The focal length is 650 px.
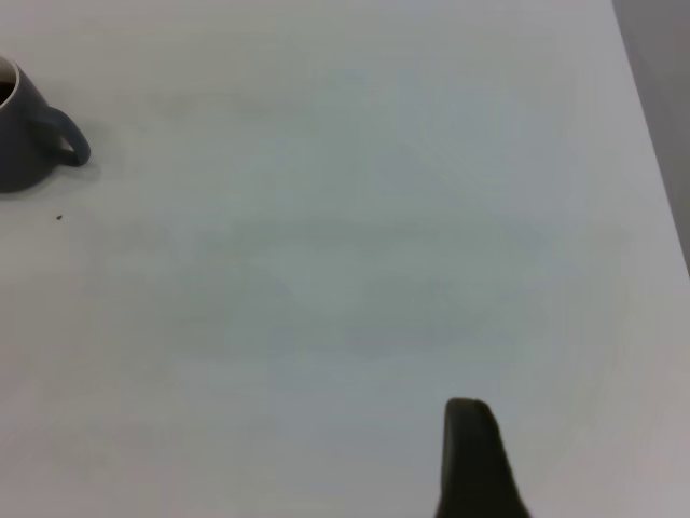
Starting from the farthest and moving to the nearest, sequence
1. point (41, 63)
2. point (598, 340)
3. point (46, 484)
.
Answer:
point (41, 63) > point (598, 340) > point (46, 484)

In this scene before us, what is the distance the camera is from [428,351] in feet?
1.673

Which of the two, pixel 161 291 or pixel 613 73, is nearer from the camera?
pixel 161 291

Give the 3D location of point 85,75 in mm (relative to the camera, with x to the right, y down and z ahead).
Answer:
(-244, -183, 638)

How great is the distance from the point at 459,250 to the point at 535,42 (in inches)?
10.63

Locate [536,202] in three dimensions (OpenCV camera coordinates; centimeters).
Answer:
(17.5, -5.5, 58.3)

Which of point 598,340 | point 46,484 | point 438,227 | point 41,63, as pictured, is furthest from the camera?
point 41,63

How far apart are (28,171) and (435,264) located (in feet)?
1.159

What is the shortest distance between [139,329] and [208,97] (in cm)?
24.4

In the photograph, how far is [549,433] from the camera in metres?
0.482

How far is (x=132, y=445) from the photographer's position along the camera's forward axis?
1.534ft

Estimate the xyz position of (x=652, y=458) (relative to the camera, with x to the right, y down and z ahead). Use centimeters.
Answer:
(22.5, 13.9, 47.6)

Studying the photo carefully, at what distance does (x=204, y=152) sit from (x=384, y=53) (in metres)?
0.214

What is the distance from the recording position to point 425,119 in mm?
627

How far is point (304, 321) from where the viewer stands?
1.704ft

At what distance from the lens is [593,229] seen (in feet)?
1.873

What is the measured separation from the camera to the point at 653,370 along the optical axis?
20.04 inches

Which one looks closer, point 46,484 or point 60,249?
point 46,484

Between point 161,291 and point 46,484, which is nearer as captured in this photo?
point 46,484

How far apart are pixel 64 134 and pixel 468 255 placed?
353 mm

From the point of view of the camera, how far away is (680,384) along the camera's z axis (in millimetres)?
504

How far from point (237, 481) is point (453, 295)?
220 millimetres

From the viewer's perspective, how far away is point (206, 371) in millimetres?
496
